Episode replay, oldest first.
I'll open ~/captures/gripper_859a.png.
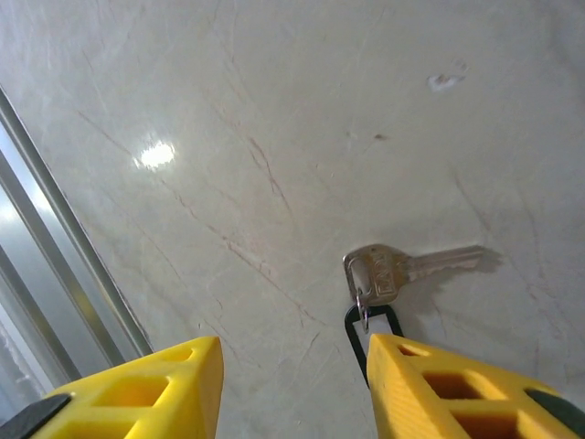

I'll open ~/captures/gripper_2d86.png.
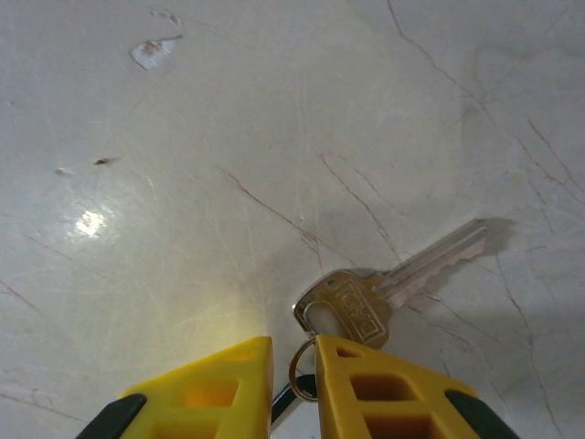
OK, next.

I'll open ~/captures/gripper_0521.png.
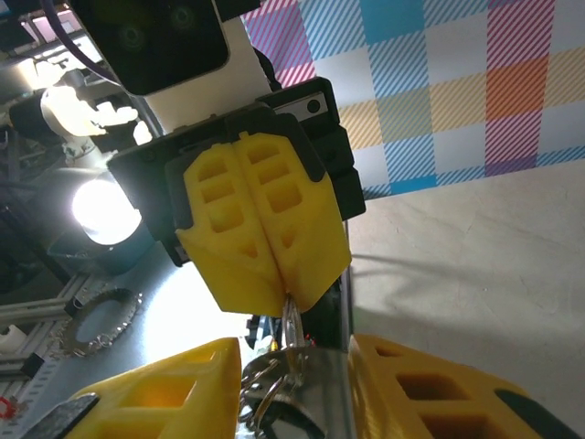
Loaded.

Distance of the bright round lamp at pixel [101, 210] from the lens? 58.7 cm.
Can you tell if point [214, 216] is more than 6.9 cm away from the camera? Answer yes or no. Yes.
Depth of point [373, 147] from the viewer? 66.8 cm.
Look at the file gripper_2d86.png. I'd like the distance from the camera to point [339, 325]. 9.2 cm.
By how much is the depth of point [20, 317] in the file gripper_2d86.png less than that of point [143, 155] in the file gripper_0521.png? 5.1 cm.
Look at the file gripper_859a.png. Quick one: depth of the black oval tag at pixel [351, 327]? 15.3 cm.
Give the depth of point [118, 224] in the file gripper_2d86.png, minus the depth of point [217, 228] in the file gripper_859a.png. -6.5 cm.
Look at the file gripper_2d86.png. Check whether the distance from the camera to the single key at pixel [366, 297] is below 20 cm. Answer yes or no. Yes.
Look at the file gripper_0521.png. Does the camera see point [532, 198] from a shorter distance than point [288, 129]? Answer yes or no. No.
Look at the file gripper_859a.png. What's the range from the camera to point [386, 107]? 13.0 cm.
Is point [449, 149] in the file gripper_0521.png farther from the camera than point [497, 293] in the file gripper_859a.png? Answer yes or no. Yes.
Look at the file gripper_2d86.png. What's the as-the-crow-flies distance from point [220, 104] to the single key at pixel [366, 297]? 5.9 cm.
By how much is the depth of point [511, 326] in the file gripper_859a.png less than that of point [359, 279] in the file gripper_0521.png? 38.4 cm.
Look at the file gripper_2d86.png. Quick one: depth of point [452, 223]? 8.8 cm.
